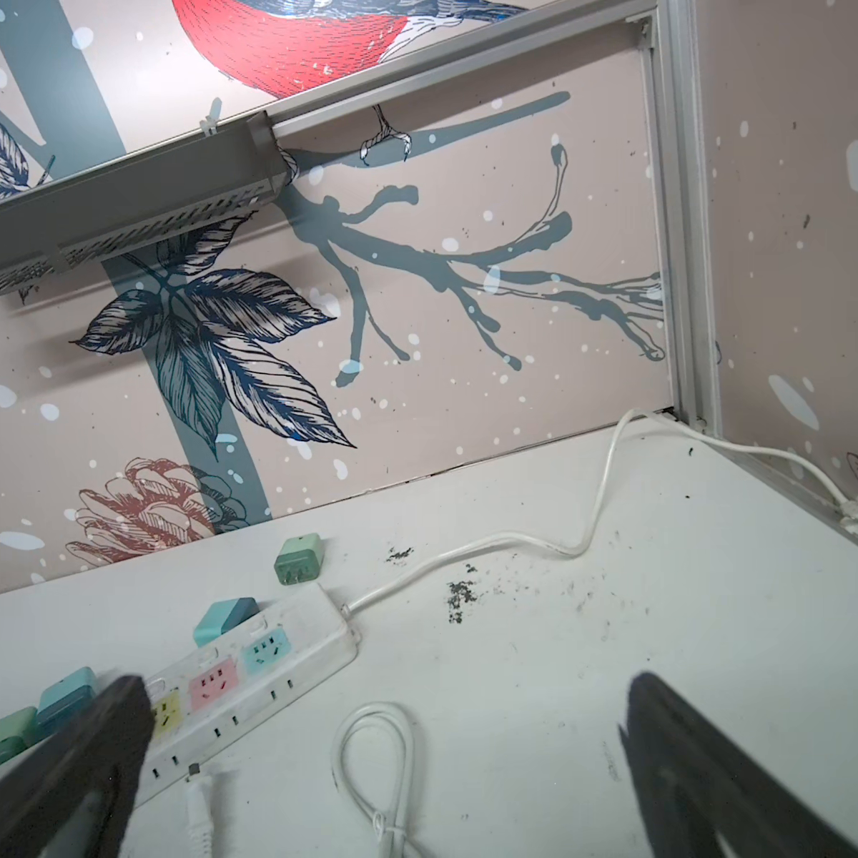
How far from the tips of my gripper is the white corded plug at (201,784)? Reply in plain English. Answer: Close to 12.3 inches.
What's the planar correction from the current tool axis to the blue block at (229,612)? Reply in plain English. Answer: To line the gripper up with the blue block at (229,612) in its own frame, it should move 5.4 inches to the left and 9.9 inches down.
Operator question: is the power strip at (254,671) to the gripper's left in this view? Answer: yes
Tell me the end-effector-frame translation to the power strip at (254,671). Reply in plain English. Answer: Shift 3.8 inches to the left, 8.9 inches down and 7.0 inches forward.
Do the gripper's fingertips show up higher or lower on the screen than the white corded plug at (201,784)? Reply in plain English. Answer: In the shot, the gripper's fingertips appear higher than the white corded plug at (201,784).
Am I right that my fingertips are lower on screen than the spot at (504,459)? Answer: Yes.
